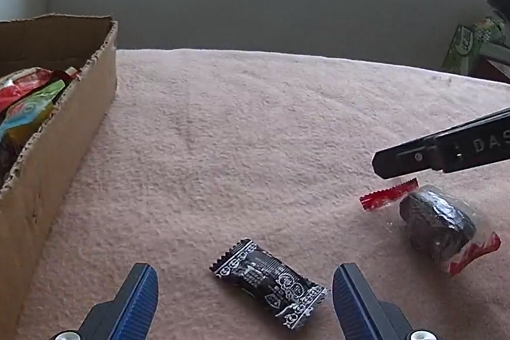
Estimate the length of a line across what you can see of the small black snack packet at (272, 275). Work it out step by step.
Actual span ~ 2.2 cm
Opposite edges: (255, 299), (282, 262)
Span in pixels = sqrt((282 - 255)**2 + (299 - 262)**2) = 46 px
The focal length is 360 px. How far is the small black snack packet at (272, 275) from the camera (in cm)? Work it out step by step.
Depth = focal length * actual span / span in pixels = 360 * 2.2 / 46 = 17.2 cm
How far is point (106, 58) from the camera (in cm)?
21.9
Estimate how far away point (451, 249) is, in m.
0.17
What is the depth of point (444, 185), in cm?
25.4
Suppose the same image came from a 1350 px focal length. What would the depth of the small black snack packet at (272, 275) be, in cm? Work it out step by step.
Depth = focal length * actual span / span in pixels = 1350 * 2.2 / 46 = 64.6 cm
